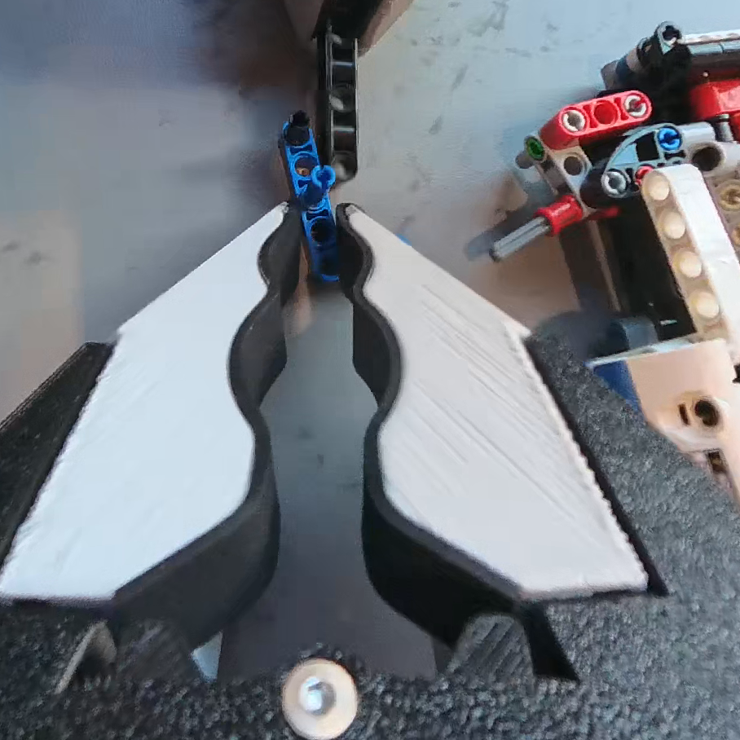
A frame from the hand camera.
<question>am i right that the spot at (408, 707) is further from camera than the spot at (459, 239)</question>
<answer>no</answer>
